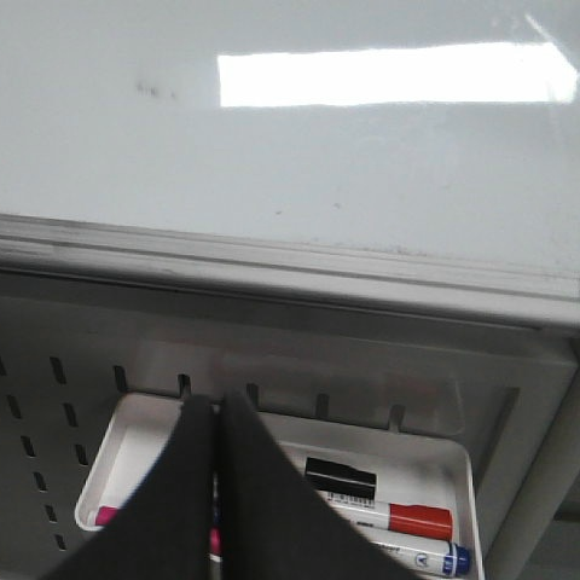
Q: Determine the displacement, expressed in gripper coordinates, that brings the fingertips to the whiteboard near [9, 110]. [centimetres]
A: left: 8.7 cm / up: 4.9 cm / forward: 16.4 cm
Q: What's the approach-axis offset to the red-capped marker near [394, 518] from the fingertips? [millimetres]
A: 144 mm
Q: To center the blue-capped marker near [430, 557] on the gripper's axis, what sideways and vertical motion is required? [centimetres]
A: right: 10.6 cm / down: 16.2 cm
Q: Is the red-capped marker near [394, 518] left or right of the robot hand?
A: right
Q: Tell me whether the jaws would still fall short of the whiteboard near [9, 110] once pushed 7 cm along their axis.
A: yes
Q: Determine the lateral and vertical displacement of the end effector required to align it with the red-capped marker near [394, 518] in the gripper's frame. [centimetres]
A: right: 9.2 cm / down: 15.4 cm
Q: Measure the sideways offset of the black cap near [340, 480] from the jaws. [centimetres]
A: right: 6.8 cm
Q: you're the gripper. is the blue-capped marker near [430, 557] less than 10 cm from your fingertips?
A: no
